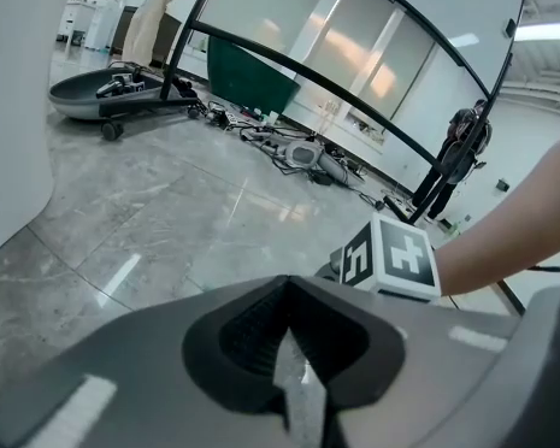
(1) What's the camera depth reading for the spot at pixel (287, 207)?
[A] 22.2 in
[B] 34.2 in
Solution: A
(2) 60 in — is the spot at pixel (298, 121) closer than that to the camera?
[A] Yes
[B] No
Solution: B
(3) Tell me how far into the scene the spot at pixel (187, 213) sits, measured from the camera.
[A] 14.3 in
[B] 10.0 in
[C] 6.9 in
Solution: A
(4) Check if the spot at pixel (416, 59) is closer to camera than the spot at pixel (312, 76).
[A] Yes
[B] No
Solution: B
(5) Find the distance between the spot at pixel (187, 213) and the spot at pixel (186, 158).
[A] 9.5 in
[B] 14.0 in
Solution: A
(6) Say how far the spot at pixel (287, 207) is from the spot at pixel (312, 76).
[A] 9.0 in
[B] 2.5 in
[C] 17.1 in
[D] 4.8 in
Solution: C
(7) What's the depth to the spot at pixel (186, 158)?
[A] 6.7 in
[B] 11.5 in
[C] 33.8 in
[D] 19.7 in
Solution: D
